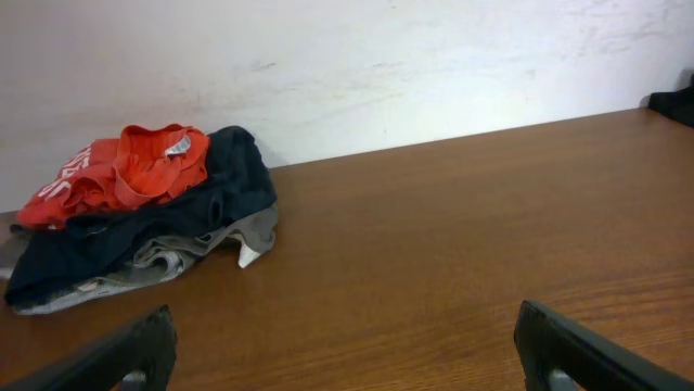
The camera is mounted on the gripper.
Input: Relative to my gripper, is the dark cloth @ 73,254 on the left or the right?
Output: left
Input: How far ahead of your fingertips is the dark cloth @ 73,254, counting only the way the gripper faces? (Unit: cm)
Output: approximately 23 centimetres
